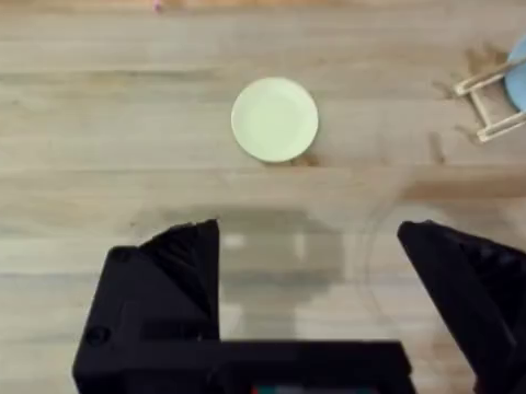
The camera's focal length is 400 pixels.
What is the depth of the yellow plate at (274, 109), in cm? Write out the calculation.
Real size: about 11.5 cm
Opposite edges: (231, 119), (318, 119)
Size in pixels = 318 - 231 = 87 px
Distance from the camera = focal length * real size / size in pixels = 400 * 11.5 / 87 = 52.9 cm
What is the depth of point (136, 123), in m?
0.541
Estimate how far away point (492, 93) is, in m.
0.535
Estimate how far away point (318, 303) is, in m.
0.517
